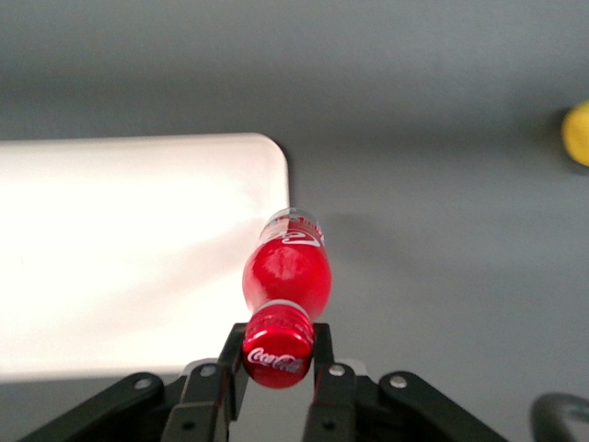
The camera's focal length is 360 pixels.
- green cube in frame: no
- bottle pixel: [287, 273]
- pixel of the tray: [110, 249]
